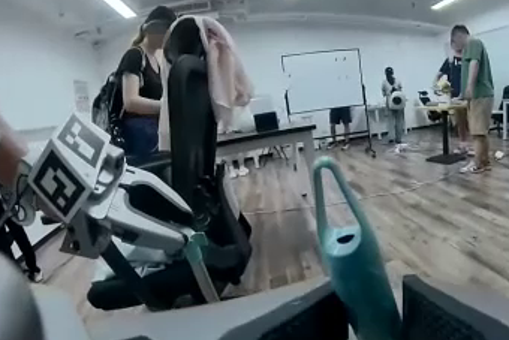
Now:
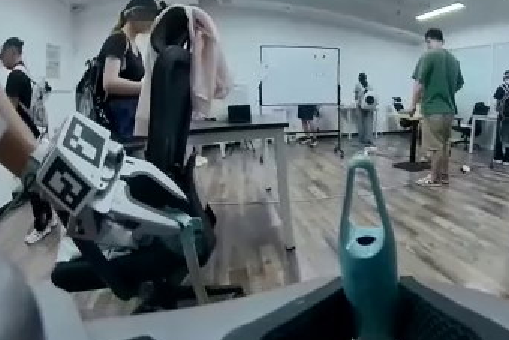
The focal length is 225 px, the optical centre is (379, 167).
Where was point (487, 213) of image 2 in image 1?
out of view
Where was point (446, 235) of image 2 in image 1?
[490, 227]
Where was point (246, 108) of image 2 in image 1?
[272, 115]
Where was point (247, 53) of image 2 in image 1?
[269, 65]
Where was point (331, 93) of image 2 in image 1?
[356, 94]
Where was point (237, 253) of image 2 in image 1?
[276, 261]
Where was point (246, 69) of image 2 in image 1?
[270, 81]
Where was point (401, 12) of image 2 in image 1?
[416, 4]
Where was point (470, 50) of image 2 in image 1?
[492, 32]
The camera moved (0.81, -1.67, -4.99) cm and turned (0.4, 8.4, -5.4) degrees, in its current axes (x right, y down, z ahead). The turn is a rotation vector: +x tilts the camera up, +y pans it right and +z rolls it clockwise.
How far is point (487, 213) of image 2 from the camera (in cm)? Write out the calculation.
In image 1: out of view, so can't triangulate
Depth ≈ 178.7 cm
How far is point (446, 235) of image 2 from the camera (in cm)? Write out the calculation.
In image 1: (490, 227)
Lens distortion: too large to triangulate
Depth ≈ 148.2 cm
